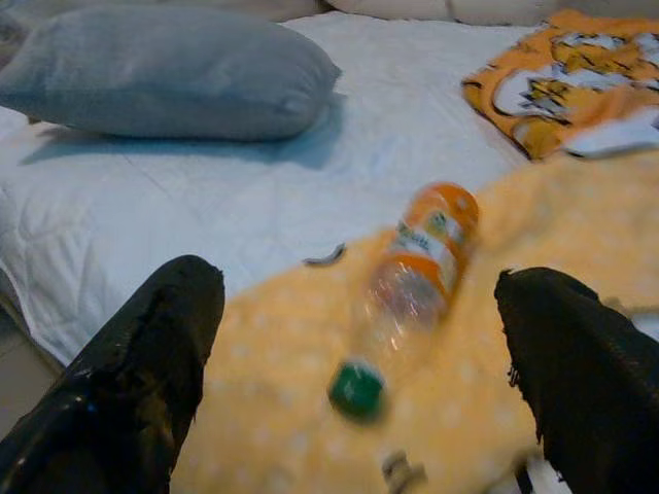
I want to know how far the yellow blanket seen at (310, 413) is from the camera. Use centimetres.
approximately 25.5 cm
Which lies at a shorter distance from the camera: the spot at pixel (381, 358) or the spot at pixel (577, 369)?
the spot at pixel (577, 369)
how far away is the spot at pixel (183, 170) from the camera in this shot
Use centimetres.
approximately 51.3 cm
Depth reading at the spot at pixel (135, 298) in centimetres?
approximately 7.6 cm
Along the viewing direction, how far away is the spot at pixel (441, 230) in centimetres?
approximately 30.0 cm
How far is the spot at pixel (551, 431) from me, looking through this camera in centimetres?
approximately 7.8 cm
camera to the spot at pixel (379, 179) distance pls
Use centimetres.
approximately 47.5 cm
